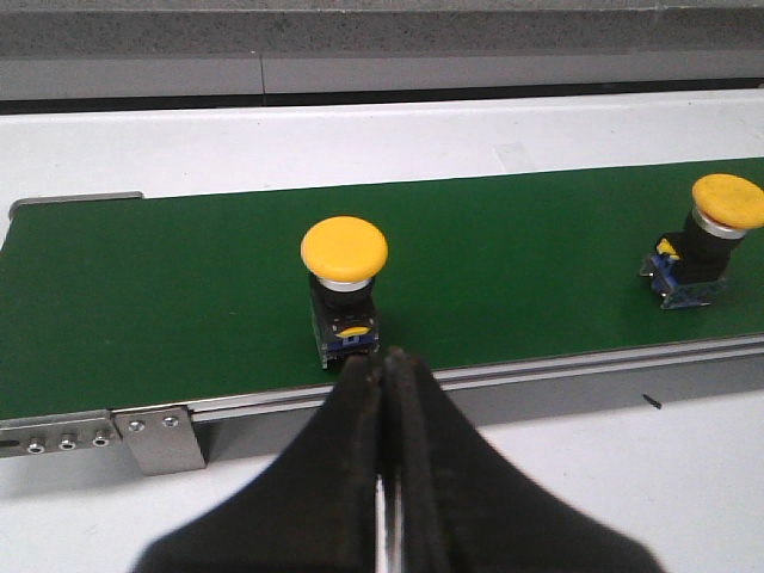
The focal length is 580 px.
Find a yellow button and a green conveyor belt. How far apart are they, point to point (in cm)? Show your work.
Yellow button: pixel (343, 250), depth ≈ 26.2 cm
Green conveyor belt: pixel (139, 301), depth ≈ 32.2 cm
Difference in the image plane ≈ 11.9 cm
Depth difference = 32.2 - 26.2 = 6.0 cm
Distance = √(difference in the image plane² + depth difference²) = √(11.9² + 6.0²) = 13.3 cm
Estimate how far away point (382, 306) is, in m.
0.330
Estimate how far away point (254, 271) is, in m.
0.342
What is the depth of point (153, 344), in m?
0.303
